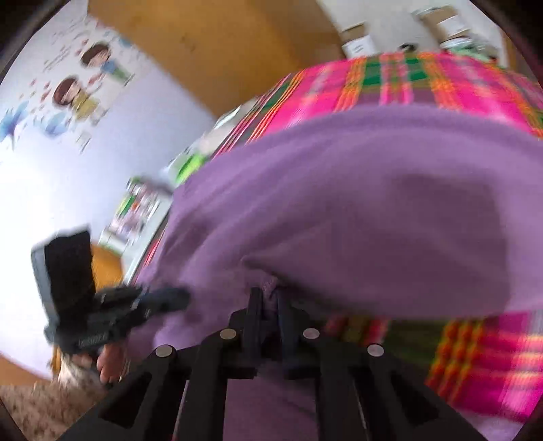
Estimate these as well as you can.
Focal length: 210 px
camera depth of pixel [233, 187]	22cm
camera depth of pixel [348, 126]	16cm
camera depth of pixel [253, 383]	10cm
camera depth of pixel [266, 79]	73cm
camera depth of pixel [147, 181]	108cm
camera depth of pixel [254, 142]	25cm
